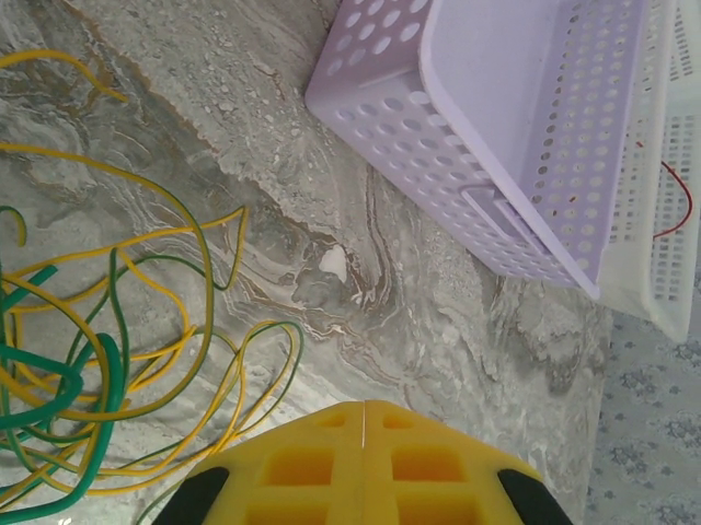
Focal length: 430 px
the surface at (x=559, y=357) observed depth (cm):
49.6
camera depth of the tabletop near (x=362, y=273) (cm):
25.3
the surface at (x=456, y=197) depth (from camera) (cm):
24.6
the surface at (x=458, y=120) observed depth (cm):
17.0
